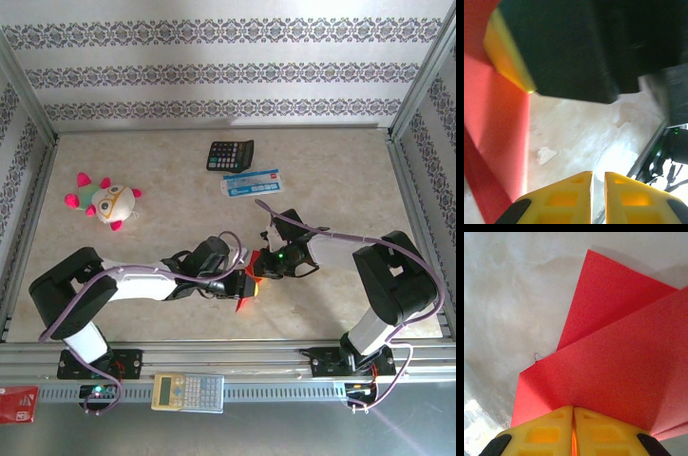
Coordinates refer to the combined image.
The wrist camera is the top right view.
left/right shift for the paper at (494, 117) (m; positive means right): -0.059
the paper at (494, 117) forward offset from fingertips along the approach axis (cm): 2.1
